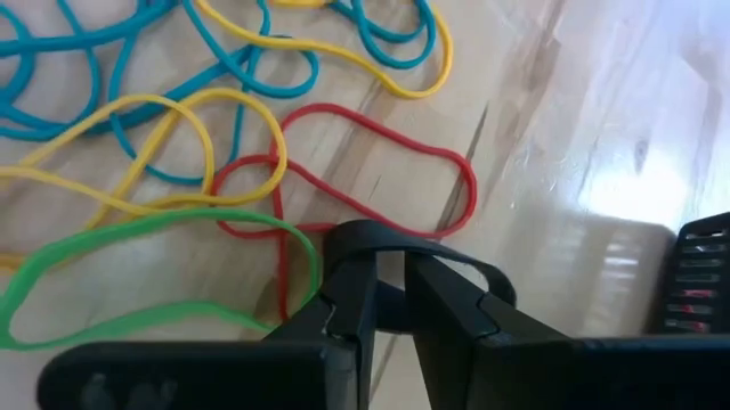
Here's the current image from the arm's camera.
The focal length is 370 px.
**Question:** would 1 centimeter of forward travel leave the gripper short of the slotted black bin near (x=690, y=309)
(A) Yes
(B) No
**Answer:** A

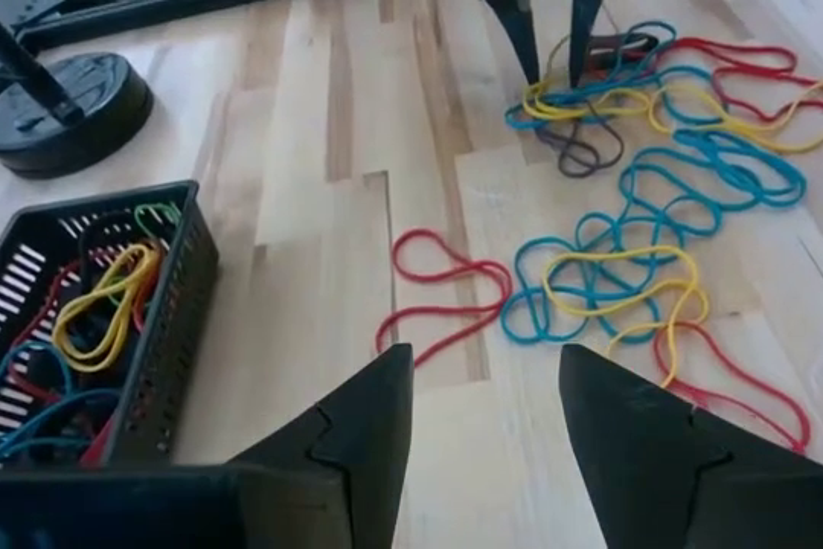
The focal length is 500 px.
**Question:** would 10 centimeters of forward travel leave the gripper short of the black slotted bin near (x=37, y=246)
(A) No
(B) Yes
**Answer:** B

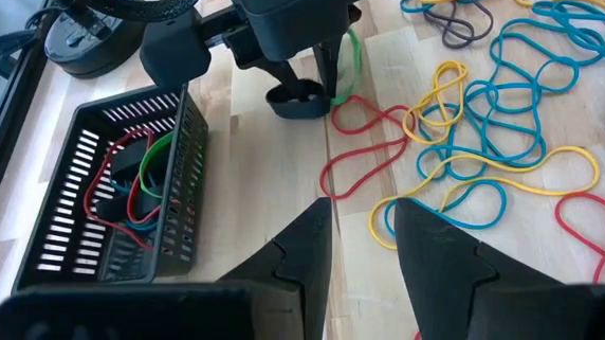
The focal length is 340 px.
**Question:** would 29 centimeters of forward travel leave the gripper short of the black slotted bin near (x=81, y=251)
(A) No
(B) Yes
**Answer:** A

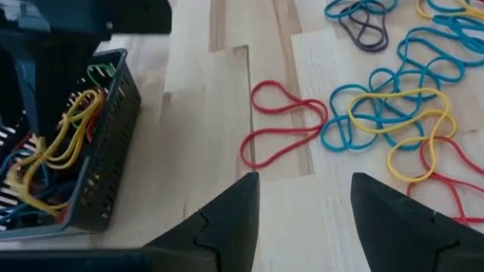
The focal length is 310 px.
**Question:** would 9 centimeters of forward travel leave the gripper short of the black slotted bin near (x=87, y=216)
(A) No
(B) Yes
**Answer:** A

